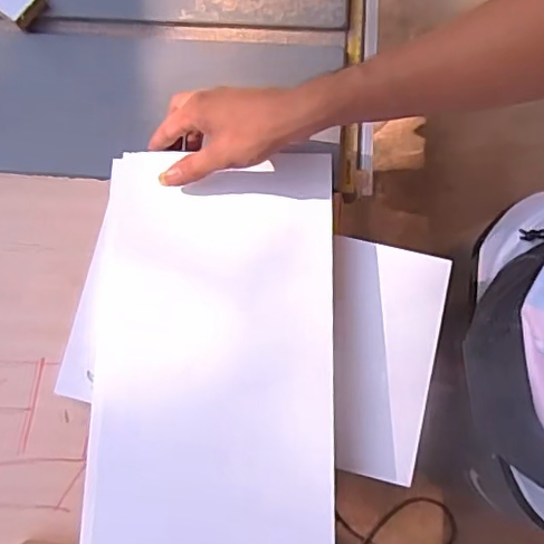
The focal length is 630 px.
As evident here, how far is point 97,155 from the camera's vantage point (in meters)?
0.612

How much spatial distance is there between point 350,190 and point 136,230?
216 mm

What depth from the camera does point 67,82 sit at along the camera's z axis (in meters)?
0.622

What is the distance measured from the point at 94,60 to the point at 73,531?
17.74 inches

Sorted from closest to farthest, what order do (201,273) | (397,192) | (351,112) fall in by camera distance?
(351,112), (201,273), (397,192)

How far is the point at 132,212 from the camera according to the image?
548mm

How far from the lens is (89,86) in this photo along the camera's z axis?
2.042ft

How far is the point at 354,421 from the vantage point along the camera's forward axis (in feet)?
1.862

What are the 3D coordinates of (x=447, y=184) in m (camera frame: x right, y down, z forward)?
(0.380, -0.191, 1.380)

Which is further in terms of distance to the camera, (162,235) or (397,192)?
(397,192)

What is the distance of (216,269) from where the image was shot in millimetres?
542

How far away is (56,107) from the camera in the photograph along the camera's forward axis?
24.32 inches

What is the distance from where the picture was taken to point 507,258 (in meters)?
0.590

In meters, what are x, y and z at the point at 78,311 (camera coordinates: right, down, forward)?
(-0.181, 0.036, 0.580)

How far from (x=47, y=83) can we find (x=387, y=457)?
0.485 meters

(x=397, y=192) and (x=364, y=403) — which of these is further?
(x=397, y=192)

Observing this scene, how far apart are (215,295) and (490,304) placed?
239mm

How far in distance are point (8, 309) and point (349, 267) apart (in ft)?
1.063

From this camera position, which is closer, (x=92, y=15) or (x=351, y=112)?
(x=351, y=112)

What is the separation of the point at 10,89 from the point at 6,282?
0.644 feet

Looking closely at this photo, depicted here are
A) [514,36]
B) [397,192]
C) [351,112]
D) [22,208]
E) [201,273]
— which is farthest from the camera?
[397,192]

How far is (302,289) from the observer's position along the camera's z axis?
1.794ft

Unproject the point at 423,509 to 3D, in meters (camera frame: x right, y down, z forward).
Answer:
(0.310, 0.487, 1.348)
